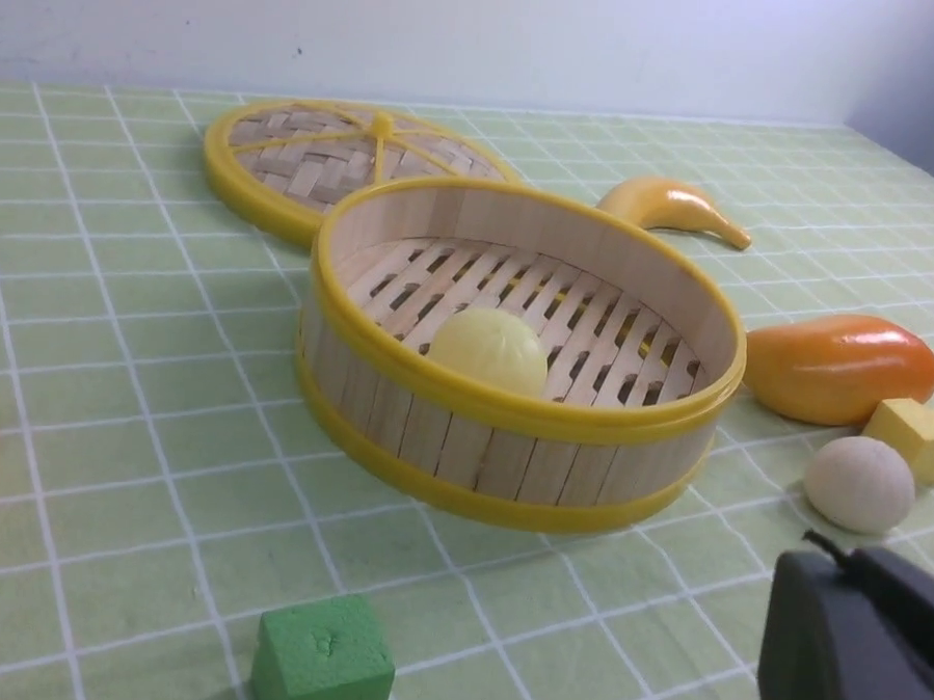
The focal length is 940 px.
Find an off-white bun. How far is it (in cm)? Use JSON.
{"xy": [859, 476], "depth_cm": 45.6}
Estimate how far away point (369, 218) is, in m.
0.51
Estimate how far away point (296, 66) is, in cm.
74.8
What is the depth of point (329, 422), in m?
0.43
